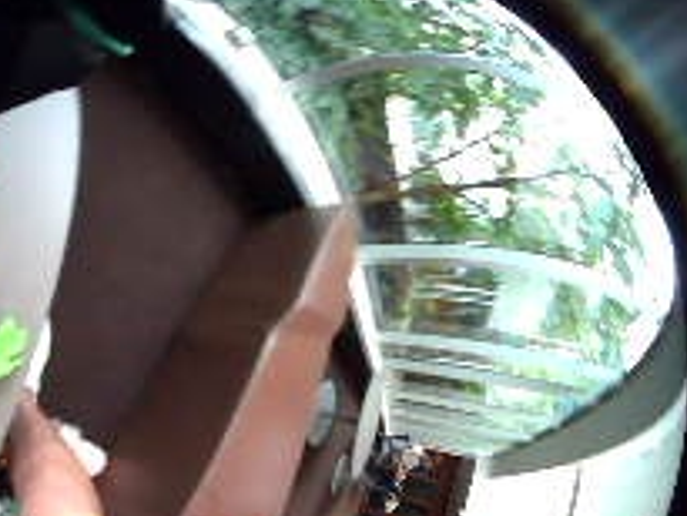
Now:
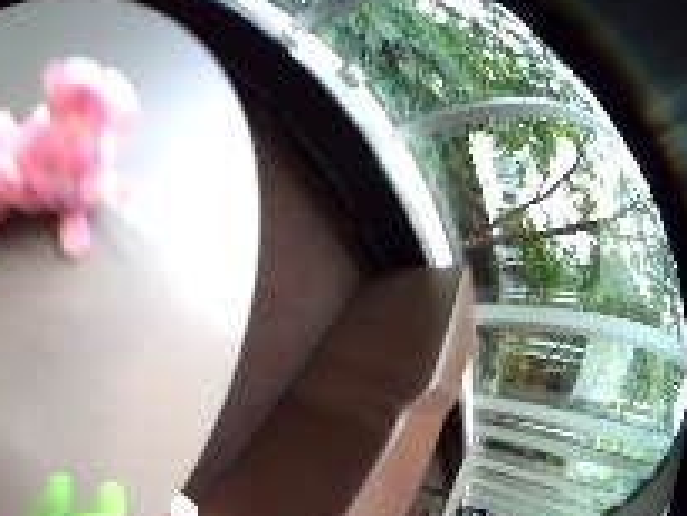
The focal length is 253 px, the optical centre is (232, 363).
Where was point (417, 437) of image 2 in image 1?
[299, 358]
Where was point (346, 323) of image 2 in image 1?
[228, 265]
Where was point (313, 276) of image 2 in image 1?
[194, 224]
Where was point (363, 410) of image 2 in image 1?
[240, 336]
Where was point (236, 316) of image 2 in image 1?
[55, 234]
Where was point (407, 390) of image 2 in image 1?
[274, 310]
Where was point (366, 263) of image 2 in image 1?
[249, 210]
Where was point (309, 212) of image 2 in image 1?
[189, 165]
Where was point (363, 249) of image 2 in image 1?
[247, 198]
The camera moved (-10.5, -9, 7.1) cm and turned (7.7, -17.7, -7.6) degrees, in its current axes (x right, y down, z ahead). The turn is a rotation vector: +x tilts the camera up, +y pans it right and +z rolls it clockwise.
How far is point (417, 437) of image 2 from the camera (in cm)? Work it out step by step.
Same point in image 1: (299, 358)
Lens distortion: too large to triangulate
Depth ≈ 58.9 cm
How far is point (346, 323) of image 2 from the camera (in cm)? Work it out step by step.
Same point in image 1: (228, 265)
Lens distortion: too large to triangulate
Depth ≈ 91.8 cm
